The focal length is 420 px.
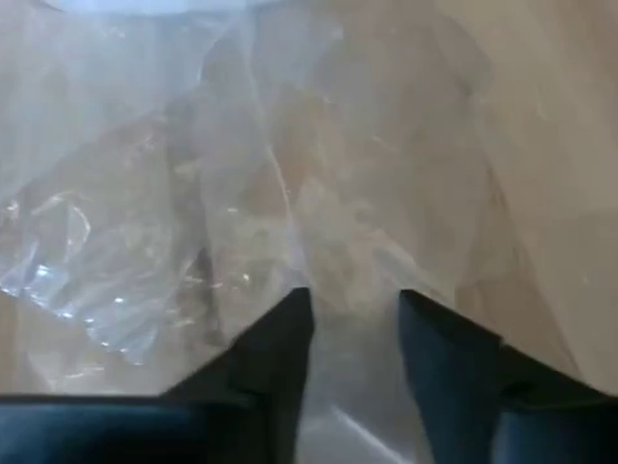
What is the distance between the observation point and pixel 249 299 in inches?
3.85

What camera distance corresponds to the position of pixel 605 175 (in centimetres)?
11.5

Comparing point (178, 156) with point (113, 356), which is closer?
point (113, 356)

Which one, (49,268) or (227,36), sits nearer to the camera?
(49,268)

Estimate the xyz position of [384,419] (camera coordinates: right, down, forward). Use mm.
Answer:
(17, 43, 94)

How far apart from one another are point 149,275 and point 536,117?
0.376 feet

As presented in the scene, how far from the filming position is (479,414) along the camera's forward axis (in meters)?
0.062

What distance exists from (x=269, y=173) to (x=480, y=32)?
8.1 cm

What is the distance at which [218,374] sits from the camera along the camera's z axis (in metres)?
0.063

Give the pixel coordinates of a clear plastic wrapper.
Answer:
[156,219]

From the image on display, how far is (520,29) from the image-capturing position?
0.131 meters

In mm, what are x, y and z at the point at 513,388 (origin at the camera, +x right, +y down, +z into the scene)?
(29, 22, 58)

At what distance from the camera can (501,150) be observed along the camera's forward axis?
0.384 feet

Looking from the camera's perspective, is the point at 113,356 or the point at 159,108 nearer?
the point at 113,356

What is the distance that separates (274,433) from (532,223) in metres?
0.086

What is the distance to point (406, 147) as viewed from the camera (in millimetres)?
117

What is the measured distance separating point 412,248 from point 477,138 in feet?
0.128

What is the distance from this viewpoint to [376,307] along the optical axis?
4.02 inches
